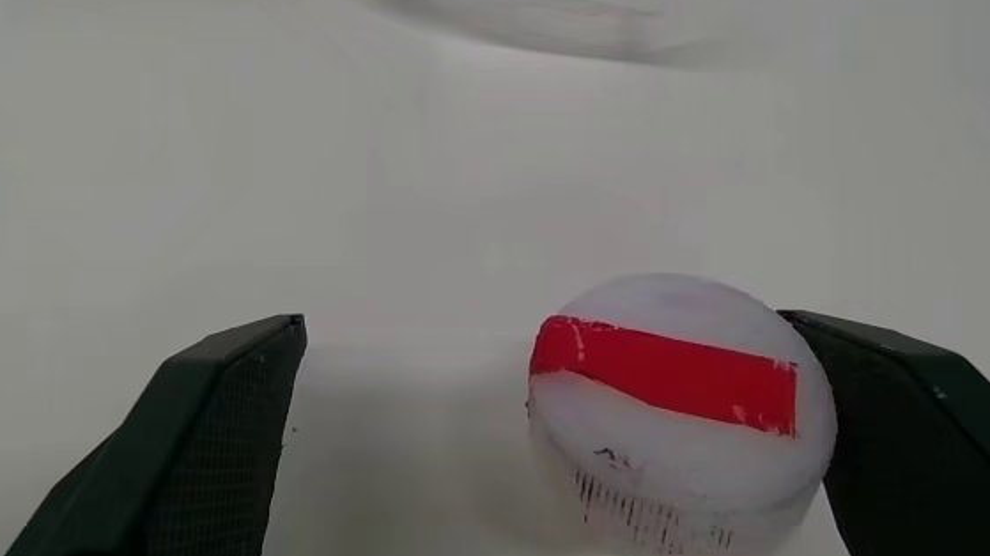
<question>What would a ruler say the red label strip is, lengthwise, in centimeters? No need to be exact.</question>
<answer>3 centimetres.</answer>
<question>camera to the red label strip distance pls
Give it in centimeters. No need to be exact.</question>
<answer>8 centimetres.</answer>
